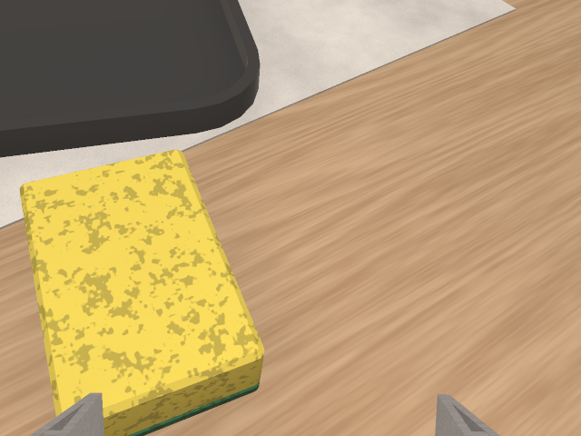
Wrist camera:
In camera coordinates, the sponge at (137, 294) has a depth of 16.2 cm.
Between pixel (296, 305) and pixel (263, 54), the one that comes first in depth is pixel (296, 305).
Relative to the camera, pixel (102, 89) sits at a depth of 26.2 cm.
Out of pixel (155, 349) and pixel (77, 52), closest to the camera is pixel (155, 349).
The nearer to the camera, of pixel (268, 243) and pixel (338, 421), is pixel (338, 421).
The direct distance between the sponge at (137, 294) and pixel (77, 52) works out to 17.8 cm.
